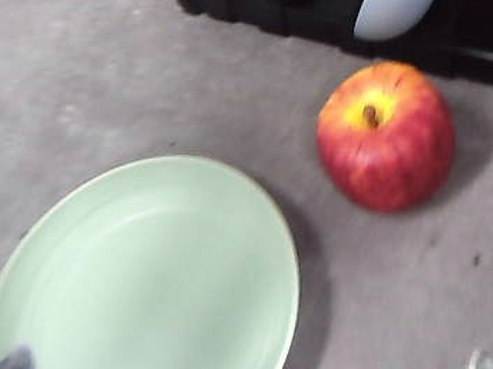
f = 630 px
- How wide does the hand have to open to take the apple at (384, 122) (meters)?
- Approx. 0.065 meters
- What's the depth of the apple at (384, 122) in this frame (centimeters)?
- Approx. 31.2 centimeters
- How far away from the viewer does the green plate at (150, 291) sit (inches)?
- Approx. 15.3 inches
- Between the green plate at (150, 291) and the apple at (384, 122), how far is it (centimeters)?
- Approx. 17.4 centimeters
